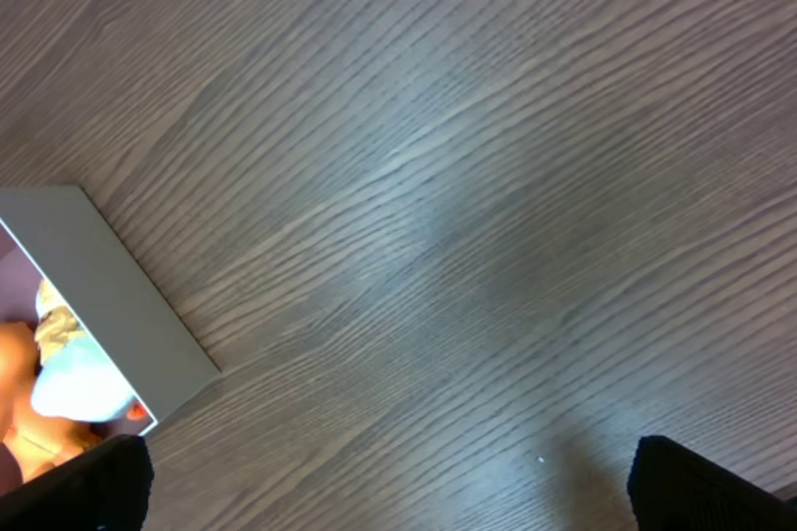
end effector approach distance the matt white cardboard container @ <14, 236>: 229 mm
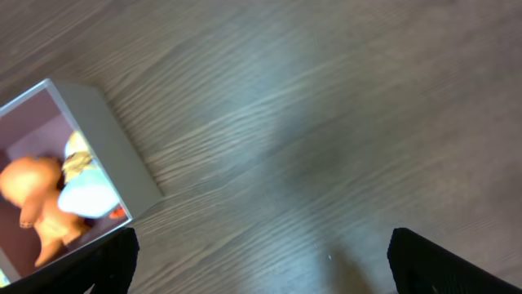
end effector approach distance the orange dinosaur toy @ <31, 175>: 236 mm
